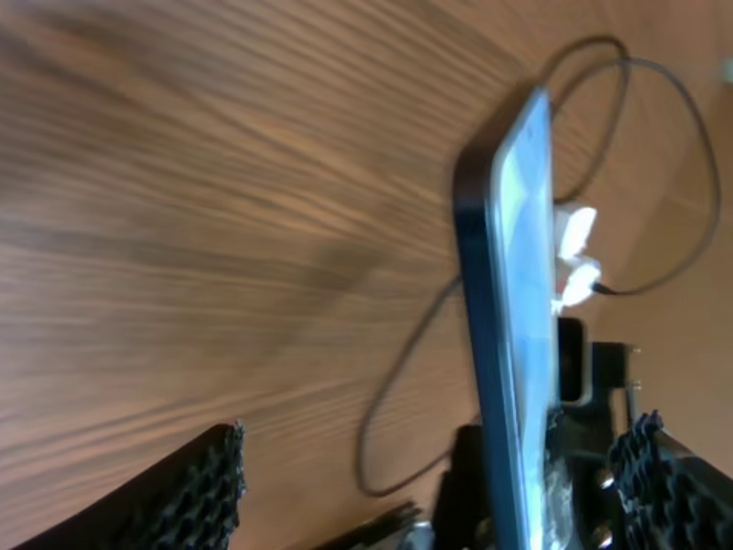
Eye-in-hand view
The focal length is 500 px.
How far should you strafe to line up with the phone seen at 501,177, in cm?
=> 1.4 cm to the right
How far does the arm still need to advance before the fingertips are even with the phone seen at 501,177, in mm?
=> 5 mm
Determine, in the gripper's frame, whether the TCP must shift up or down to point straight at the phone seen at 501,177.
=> up
